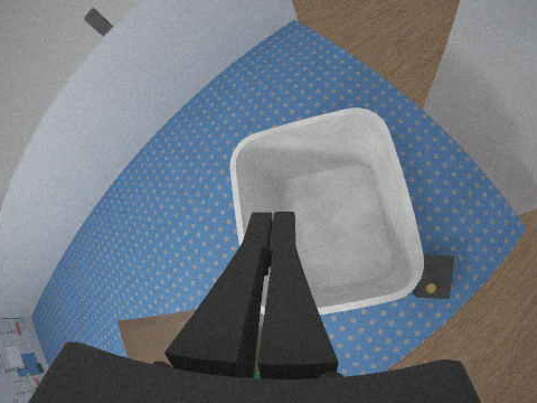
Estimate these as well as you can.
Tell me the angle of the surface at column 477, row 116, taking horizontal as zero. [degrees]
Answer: 90
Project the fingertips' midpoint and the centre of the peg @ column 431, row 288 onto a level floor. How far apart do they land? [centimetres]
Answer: 20.9
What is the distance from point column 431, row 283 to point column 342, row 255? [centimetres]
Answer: 18.3
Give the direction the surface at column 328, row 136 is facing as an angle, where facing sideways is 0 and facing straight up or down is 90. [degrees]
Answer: 0
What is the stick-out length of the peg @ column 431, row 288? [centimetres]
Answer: 1.2
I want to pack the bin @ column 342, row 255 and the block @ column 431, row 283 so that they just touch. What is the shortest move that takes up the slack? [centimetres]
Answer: 4.6
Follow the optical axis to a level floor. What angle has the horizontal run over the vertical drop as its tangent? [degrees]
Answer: 22
